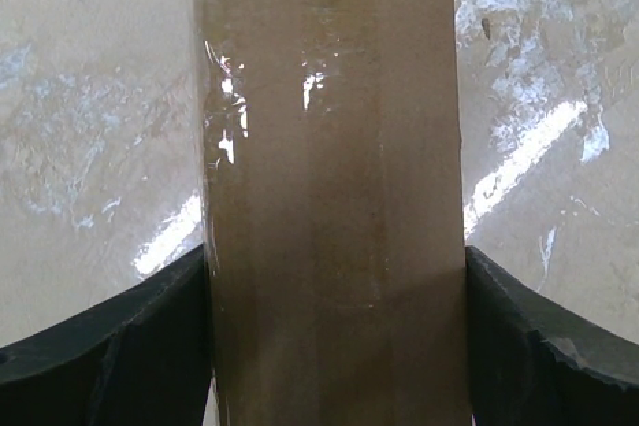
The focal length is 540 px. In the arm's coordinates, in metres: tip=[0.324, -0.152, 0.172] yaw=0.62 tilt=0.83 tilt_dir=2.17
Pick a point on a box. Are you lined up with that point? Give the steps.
Box: at (329, 93)
Spot straight below the gripper: (340, 254)
Error right in the image ≈ -0.003 m
Error up in the image ≈ 0.040 m
Image right, in the arm's axes = (cos(yaw), sin(yaw)) = (cos(0.62), sin(0.62)) = (0.814, 0.581)
Image up, in the arm's axes = (-sin(yaw), cos(yaw)) = (-0.581, 0.814)
Move = error right · image right + error up · image up = -0.003 · (0.814, 0.581) + 0.040 · (-0.581, 0.814) = (-0.026, 0.031) m
Target = tip + move = (0.324, -0.152) + (-0.026, 0.031) = (0.298, -0.121) m
Length of the move = √((-0.026)² + 0.031²) = 0.040 m
Lined up (within 0.02 m)? 0.040 ≥ 0.02, so no
